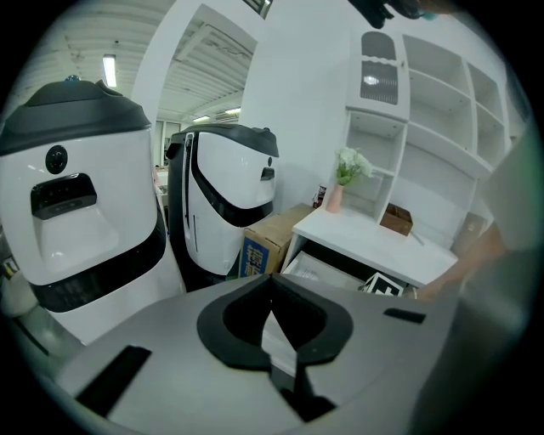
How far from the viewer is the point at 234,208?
1.935 ft

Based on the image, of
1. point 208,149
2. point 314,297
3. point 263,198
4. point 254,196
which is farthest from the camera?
point 263,198

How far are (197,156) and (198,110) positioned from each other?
13.369 ft

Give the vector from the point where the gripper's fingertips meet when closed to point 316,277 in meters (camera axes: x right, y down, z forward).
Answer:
(0.146, 0.158, 0.278)

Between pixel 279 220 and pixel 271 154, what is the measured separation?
0.382 m

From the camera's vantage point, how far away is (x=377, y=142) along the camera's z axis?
0.563 meters

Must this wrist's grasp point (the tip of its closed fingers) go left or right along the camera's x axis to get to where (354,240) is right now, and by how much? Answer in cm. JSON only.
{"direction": "right", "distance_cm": 24.3}

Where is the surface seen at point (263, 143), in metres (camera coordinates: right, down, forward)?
(-0.032, -0.353, 0.588)

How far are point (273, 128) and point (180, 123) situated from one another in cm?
468.5

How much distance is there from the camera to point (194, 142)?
0.512 metres

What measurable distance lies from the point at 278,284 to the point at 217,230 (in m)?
0.574

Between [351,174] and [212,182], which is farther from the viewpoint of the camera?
[212,182]

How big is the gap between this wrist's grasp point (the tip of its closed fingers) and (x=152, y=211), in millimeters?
433

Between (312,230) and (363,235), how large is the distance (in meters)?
0.203

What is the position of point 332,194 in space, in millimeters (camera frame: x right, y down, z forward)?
(282, -87, 542)

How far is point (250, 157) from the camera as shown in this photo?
0.543 meters

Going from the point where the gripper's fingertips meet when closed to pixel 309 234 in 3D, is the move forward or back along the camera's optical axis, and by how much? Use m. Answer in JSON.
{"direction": "forward", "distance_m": 0.223}

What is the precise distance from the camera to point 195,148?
1.696ft

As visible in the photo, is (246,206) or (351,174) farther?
(246,206)

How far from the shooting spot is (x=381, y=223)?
0.514m

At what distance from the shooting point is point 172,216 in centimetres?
72.8

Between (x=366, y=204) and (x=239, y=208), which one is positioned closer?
(x=239, y=208)

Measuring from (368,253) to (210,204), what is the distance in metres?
0.626

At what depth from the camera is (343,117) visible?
46.7 centimetres

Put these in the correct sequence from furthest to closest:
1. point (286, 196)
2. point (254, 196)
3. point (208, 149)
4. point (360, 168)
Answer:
point (286, 196)
point (254, 196)
point (208, 149)
point (360, 168)

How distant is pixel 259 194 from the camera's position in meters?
0.683

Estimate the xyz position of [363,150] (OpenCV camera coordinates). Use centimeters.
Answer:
(55.8, -38.1, 62.4)
